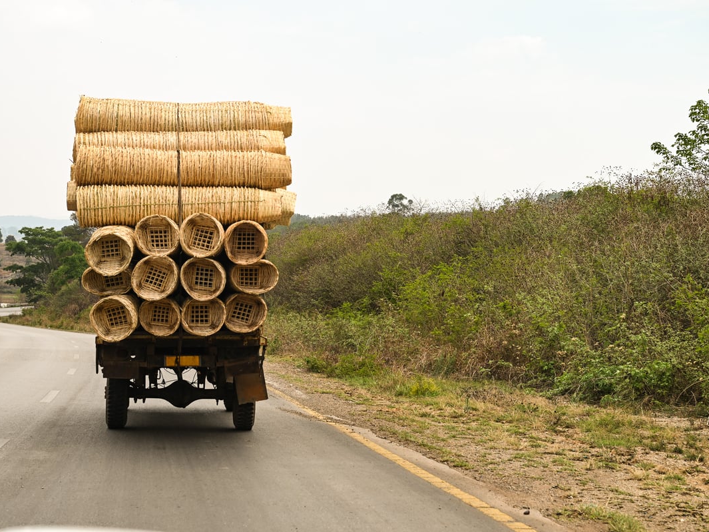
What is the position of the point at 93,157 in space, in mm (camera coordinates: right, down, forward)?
(-3043, -1265, 8987)

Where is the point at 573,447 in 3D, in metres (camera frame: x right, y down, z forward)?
(2.45, 2.03, 8.74)

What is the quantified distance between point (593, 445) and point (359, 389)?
6.52 m

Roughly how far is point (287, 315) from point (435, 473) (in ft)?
76.0

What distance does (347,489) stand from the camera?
6.63 m

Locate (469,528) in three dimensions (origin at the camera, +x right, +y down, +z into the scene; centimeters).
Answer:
(82, 187, 555)

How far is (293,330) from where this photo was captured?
2490cm

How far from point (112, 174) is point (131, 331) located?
1903 mm

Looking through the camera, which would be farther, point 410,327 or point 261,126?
point 410,327

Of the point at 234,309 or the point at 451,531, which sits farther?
the point at 234,309

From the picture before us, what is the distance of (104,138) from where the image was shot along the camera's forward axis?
9.30m

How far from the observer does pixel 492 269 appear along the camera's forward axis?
63.0ft

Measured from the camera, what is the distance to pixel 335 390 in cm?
1464

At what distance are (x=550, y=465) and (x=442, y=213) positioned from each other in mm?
21723

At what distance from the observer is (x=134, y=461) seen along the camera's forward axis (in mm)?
7633

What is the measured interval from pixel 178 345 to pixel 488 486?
3.81 metres

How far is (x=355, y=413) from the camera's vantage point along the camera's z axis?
1161 cm

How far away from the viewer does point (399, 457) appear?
822cm

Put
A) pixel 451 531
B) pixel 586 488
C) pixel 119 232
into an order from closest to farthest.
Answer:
pixel 451 531 < pixel 586 488 < pixel 119 232

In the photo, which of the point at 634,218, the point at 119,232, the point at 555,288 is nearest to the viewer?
the point at 119,232

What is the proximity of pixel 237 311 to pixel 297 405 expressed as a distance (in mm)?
3930

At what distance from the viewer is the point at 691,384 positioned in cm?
1038

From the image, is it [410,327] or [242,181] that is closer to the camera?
[242,181]
